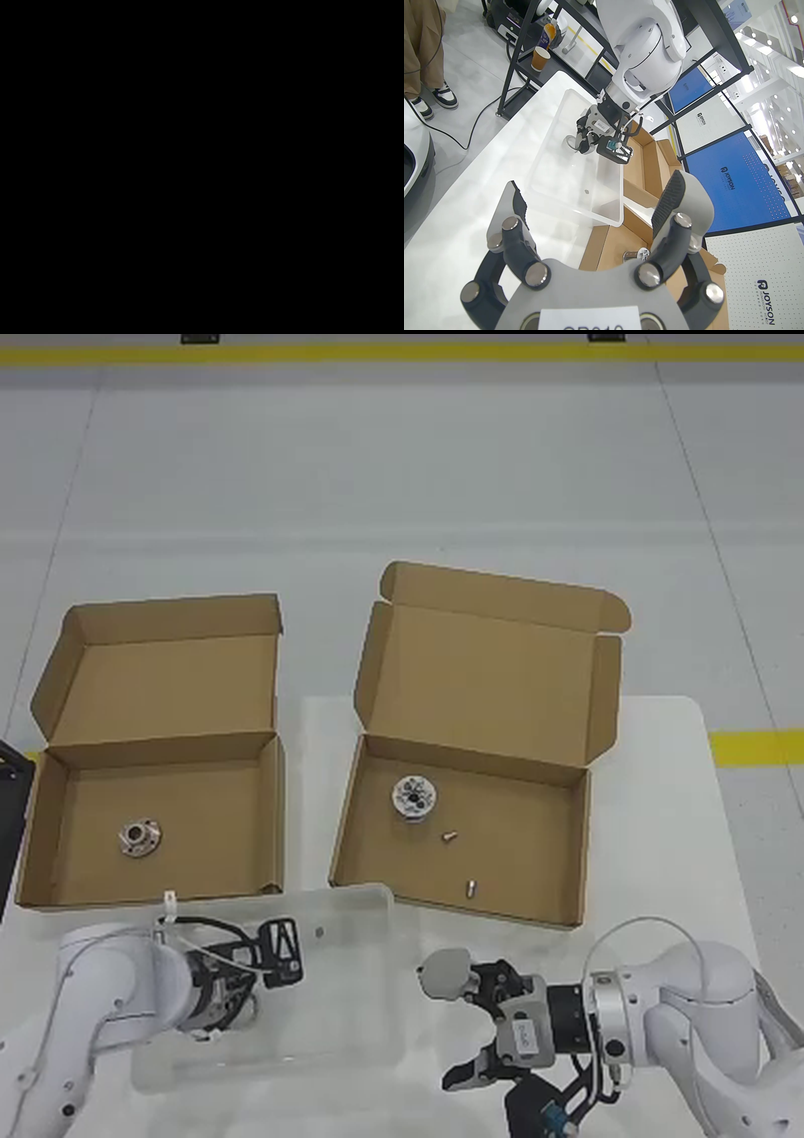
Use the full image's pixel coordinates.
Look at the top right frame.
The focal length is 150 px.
depth reading for the bin seen at (619, 200)	29.8 cm
depth reading for the point at (752, 212)	157.0 cm
depth reading for the point at (495, 94)	112.3 cm
depth reading for the point at (533, 186)	30.1 cm
depth reading for the point at (617, 270)	5.7 cm
depth reading for the point at (618, 211)	28.8 cm
distance between the point at (752, 212) and the bin seen at (619, 200)	214.3 cm
